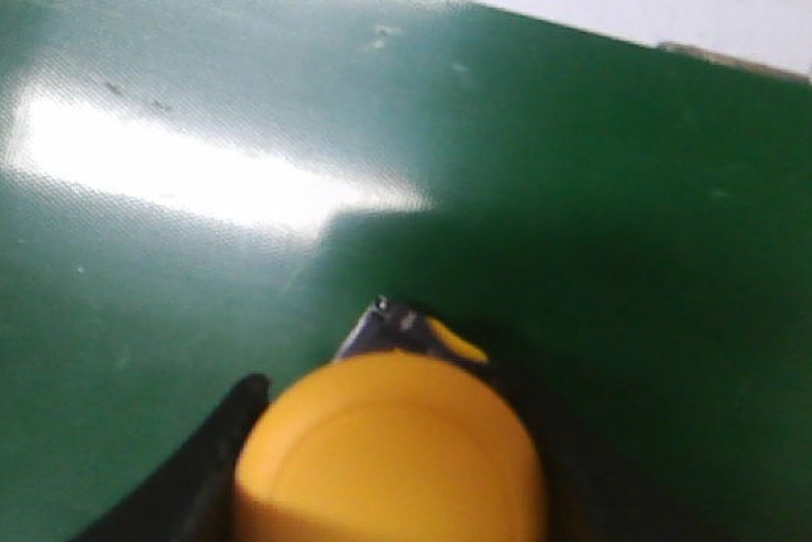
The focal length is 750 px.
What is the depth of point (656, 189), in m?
0.162
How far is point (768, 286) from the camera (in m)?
0.160
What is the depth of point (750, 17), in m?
0.230
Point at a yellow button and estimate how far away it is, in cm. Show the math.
Location: (392, 491)
Edges: (236, 480), (542, 480)
Size in the image = 542 - 236 = 306 px
True size ≈ 3.5 cm
Depth = focal length × true size / size in the image = 750 × 3.5 / 306 = 8.6 cm
